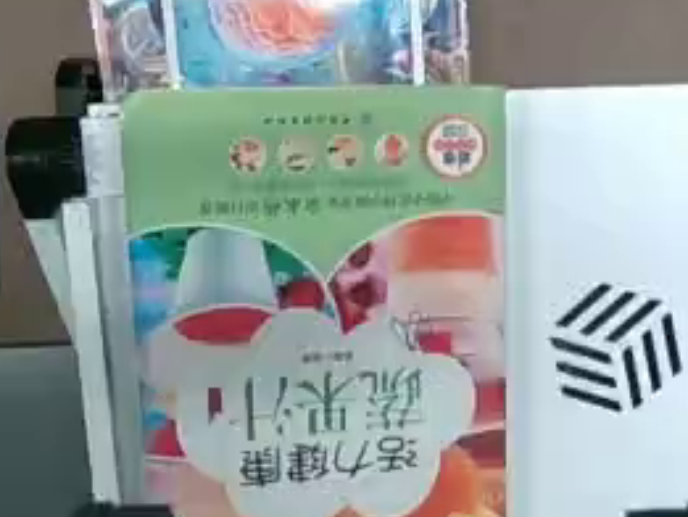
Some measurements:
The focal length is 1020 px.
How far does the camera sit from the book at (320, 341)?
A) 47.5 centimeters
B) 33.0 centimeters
A
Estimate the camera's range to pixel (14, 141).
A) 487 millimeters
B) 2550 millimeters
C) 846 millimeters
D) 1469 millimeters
A
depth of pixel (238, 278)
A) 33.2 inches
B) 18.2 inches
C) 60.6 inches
B
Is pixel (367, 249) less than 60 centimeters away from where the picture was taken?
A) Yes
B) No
A
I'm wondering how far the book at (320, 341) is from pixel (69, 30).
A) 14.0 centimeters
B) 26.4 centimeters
B
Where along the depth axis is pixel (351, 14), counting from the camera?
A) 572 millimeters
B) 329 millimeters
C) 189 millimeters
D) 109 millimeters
A
